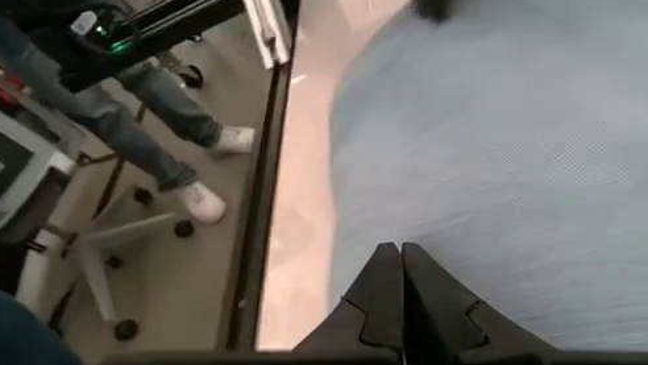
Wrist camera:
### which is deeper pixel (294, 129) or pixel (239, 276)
Pixel (294, 129).

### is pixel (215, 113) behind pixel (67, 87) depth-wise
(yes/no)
Yes.

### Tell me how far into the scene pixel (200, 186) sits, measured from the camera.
Roughly 160.2 cm.

